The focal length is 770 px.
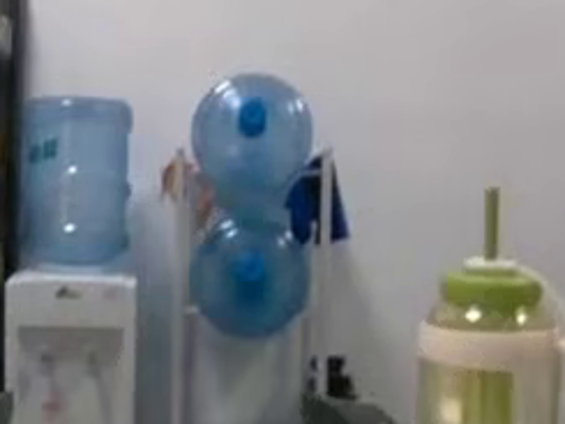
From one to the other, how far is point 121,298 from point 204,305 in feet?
0.597

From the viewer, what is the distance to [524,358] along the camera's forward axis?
60.4 centimetres

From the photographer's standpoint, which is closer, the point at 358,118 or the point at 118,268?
the point at 118,268

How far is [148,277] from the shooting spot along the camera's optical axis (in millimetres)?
2012

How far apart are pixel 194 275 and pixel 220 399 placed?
0.490 meters

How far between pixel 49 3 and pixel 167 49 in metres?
0.338

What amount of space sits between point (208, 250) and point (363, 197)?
1.776 feet

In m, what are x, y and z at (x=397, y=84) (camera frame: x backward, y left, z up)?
(-2.088, -0.282, 0.329)

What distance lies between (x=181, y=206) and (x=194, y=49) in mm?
500

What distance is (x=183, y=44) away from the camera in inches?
79.31

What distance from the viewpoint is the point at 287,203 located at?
5.990 ft

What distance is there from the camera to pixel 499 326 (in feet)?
2.001

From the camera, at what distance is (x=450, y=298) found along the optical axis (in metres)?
0.636

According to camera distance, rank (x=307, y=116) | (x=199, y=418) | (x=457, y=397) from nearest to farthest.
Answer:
(x=457, y=397) < (x=307, y=116) < (x=199, y=418)

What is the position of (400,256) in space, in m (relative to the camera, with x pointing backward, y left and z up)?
(-2.101, -0.292, -0.119)

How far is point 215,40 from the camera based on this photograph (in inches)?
79.71

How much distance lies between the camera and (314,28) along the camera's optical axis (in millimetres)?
2056

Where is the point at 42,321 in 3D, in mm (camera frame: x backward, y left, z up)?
(-1611, 527, -241)

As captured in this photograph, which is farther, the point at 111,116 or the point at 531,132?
the point at 531,132

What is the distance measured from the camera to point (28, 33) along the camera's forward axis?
77.34 inches

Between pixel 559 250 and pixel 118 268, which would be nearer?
pixel 118 268

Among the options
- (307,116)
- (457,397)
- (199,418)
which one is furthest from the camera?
(199,418)

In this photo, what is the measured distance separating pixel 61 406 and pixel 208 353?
1.609 ft
